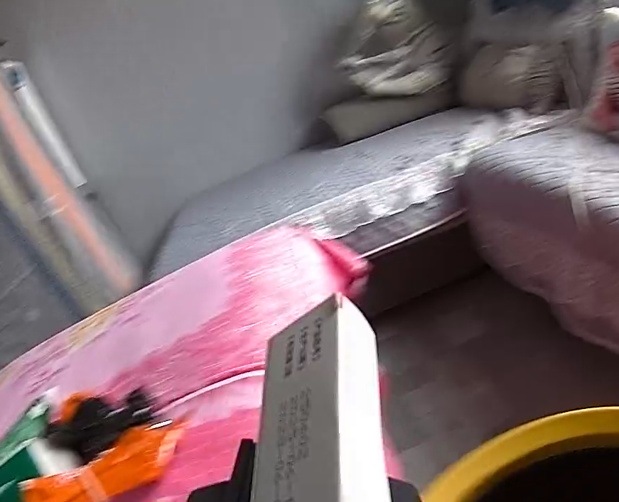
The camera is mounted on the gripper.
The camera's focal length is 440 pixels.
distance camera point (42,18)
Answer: Roughly 1590 millimetres.
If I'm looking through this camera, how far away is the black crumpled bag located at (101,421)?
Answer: Roughly 352 millimetres.
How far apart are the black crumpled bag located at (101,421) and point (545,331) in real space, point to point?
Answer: Roughly 1058 millimetres.
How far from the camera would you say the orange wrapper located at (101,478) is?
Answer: Roughly 254 millimetres.
